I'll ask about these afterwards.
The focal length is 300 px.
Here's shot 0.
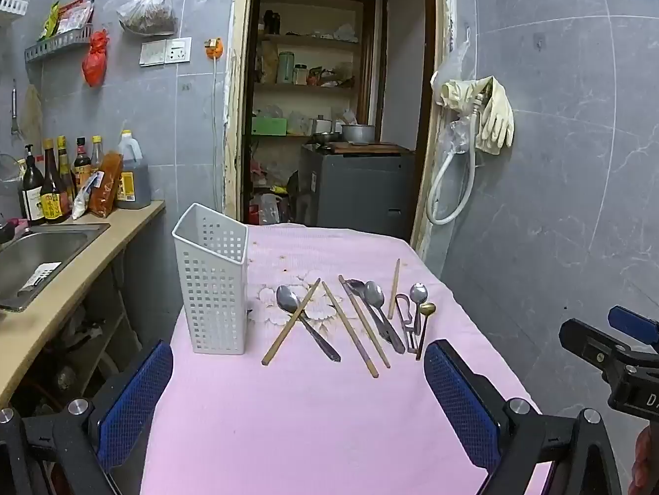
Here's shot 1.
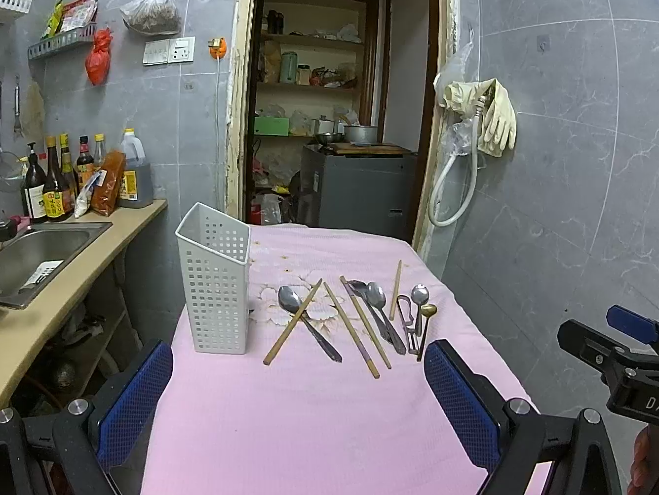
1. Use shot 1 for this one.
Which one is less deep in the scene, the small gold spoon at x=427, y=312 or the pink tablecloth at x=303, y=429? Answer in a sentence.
When the small gold spoon at x=427, y=312 and the pink tablecloth at x=303, y=429 are compared by distance to the camera, the closer is the pink tablecloth.
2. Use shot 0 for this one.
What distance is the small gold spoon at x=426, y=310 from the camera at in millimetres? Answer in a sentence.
The camera is separated from the small gold spoon at x=426, y=310 by 486 millimetres.
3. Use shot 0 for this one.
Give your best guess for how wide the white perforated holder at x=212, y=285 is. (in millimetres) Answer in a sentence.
The white perforated holder at x=212, y=285 is approximately 76 millimetres in width.
